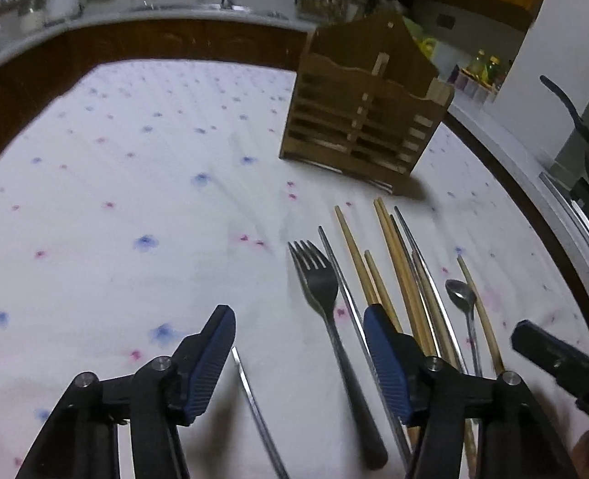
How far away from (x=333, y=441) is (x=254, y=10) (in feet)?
5.84

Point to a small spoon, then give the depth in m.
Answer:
(463,294), 0.217 m

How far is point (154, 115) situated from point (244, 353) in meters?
0.29

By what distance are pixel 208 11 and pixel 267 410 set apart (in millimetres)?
1332

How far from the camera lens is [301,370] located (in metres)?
0.15

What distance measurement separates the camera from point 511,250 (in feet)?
0.96

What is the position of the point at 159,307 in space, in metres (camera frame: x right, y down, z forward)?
(-0.081, 0.041, 0.152)

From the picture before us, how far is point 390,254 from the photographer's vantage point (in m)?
0.23

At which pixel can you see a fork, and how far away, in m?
(321, 284), 0.186 m

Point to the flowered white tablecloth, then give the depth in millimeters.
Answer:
(127,193), 202 millimeters

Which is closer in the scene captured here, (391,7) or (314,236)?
(314,236)

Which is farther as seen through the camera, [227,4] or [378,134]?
[227,4]

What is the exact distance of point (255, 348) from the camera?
153 millimetres

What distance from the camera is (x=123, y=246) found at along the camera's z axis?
0.562 feet

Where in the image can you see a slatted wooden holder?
[365, 120]

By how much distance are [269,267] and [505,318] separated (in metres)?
0.23

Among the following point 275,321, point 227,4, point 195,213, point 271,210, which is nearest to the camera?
point 275,321

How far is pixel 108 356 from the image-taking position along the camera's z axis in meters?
0.12

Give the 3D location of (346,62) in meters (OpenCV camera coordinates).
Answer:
(0.054, -0.185, 0.251)

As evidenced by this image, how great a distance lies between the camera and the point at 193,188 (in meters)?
0.23

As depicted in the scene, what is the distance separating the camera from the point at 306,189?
0.854 ft
